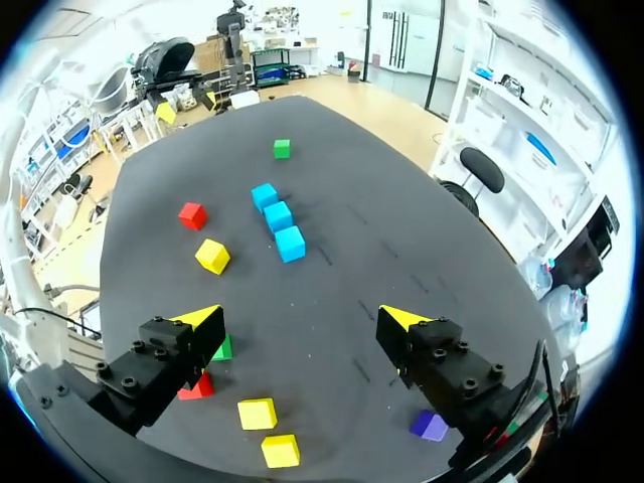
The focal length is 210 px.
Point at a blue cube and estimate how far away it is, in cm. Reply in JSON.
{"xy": [292, 246], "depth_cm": 25.2}
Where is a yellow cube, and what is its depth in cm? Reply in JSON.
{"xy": [260, 412], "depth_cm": 14.0}
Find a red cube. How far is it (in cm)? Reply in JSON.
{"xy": [193, 215], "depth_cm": 28.5}
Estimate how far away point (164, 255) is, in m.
0.276
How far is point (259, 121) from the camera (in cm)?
52.9
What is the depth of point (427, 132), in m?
2.141
